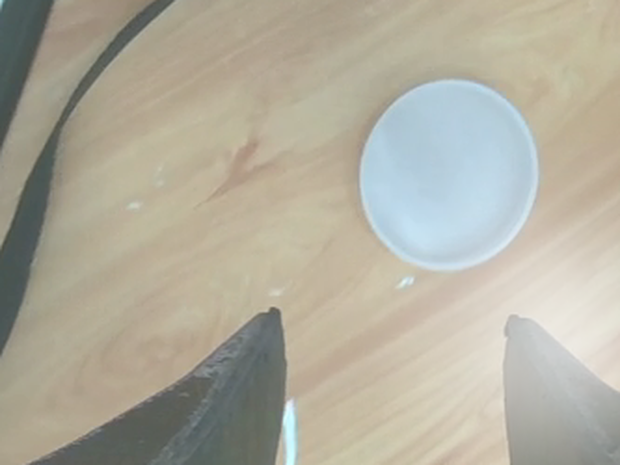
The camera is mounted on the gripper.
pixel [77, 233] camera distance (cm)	26.1
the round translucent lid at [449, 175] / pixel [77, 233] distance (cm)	12.5
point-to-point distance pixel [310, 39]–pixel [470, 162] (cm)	7.0
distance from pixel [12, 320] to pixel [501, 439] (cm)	18.0
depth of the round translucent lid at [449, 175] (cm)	28.2
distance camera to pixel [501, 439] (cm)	30.5
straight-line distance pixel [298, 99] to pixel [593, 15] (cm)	11.4
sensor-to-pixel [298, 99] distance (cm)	26.9
